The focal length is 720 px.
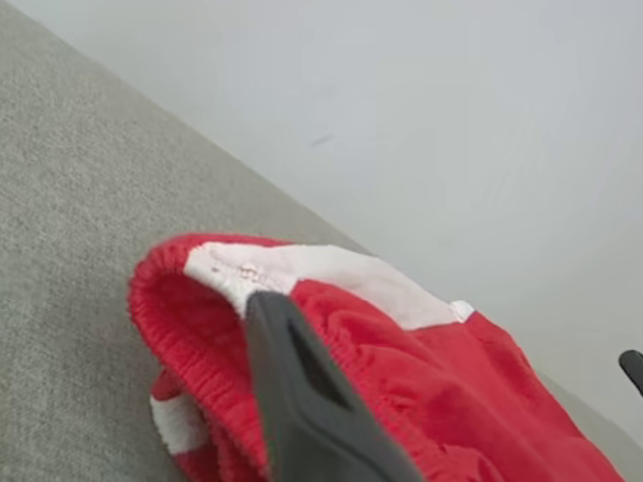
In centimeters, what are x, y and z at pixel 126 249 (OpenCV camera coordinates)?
(-6.1, 0.3, 22.3)

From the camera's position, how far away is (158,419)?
0.586ft

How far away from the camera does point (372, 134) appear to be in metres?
0.62

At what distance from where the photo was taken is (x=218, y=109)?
56.1cm

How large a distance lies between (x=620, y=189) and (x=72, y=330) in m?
0.65

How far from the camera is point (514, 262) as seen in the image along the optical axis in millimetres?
757

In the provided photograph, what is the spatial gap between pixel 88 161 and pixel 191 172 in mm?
84

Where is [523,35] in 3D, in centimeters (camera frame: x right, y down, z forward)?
(14.5, -15.4, 60.4)

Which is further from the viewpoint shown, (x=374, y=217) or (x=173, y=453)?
(x=374, y=217)

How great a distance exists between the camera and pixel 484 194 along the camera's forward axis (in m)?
0.69

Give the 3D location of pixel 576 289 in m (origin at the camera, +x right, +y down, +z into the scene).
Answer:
(0.239, 0.048, 0.804)

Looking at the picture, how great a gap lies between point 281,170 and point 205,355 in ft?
1.52

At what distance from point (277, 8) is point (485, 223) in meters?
0.30

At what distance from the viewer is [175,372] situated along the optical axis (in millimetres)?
155

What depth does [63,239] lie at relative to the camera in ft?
0.66

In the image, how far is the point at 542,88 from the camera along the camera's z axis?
640mm

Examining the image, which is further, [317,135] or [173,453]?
[317,135]

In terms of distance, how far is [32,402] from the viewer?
0.15m

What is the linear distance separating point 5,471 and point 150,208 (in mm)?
138

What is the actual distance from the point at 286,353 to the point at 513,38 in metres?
0.56
